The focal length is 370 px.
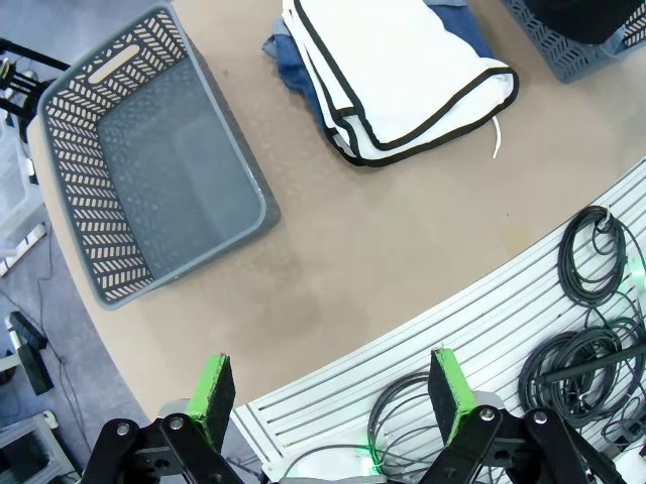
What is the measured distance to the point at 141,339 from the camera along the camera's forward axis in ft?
1.57

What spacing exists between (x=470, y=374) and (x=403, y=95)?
475 mm

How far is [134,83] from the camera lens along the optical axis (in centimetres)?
44.4

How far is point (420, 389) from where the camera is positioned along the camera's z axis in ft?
1.92

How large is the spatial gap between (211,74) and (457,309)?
52.6 centimetres

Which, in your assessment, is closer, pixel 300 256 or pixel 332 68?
pixel 332 68

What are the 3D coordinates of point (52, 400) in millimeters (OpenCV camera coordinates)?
(-1505, 879, 1505)

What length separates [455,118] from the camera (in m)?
0.40

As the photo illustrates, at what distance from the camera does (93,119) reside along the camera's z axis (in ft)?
1.50

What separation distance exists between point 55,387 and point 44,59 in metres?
1.64

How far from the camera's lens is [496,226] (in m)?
0.43

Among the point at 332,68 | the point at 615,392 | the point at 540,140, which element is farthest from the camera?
the point at 615,392

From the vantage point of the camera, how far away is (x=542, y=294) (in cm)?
56.6

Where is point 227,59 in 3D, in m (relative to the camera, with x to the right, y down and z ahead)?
(-0.132, -0.258, 0.456)

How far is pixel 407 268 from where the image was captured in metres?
0.44

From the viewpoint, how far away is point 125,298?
34.6 centimetres

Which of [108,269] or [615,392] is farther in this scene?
[615,392]

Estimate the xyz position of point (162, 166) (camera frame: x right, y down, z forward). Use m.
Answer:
(-0.220, -0.106, 0.463)

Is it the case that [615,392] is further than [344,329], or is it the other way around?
[615,392]

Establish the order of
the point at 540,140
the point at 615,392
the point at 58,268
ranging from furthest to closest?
the point at 58,268, the point at 615,392, the point at 540,140

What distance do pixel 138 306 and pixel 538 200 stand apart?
0.57m

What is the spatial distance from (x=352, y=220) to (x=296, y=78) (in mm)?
189

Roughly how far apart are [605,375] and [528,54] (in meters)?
0.62
